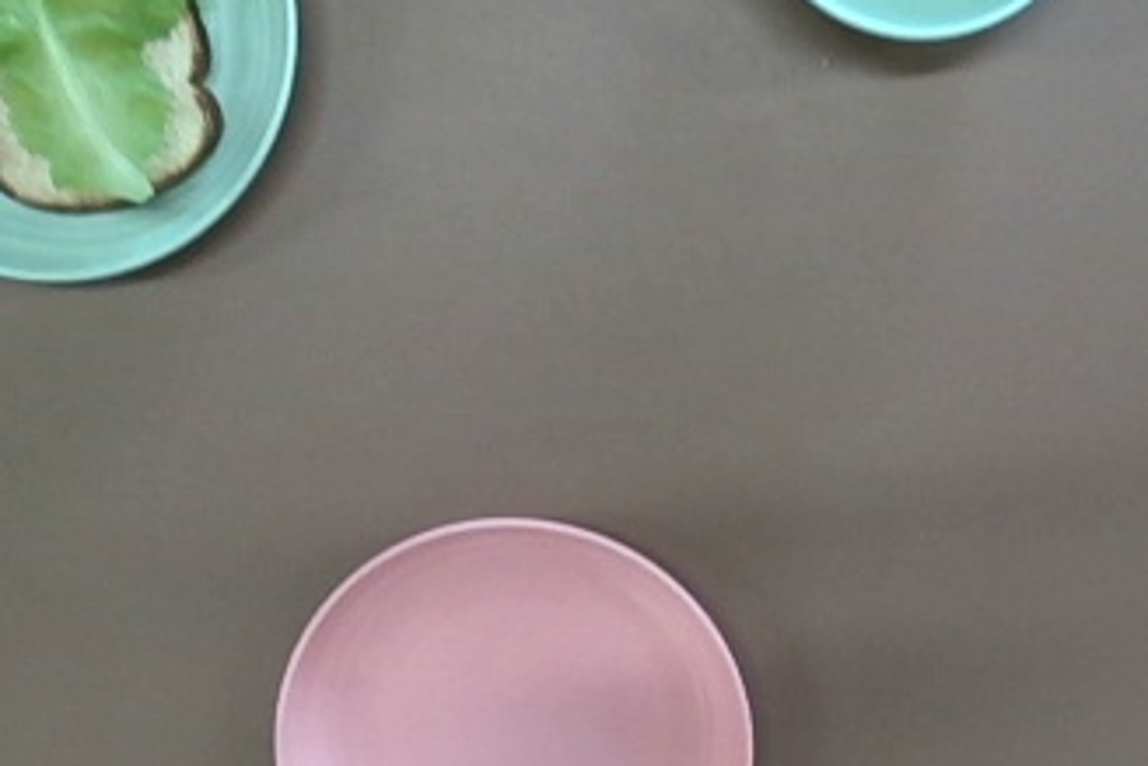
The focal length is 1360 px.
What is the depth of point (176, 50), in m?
0.530
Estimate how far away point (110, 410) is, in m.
0.565
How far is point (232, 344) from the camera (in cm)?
56.2
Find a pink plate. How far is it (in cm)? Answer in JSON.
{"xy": [509, 729], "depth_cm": 58.9}
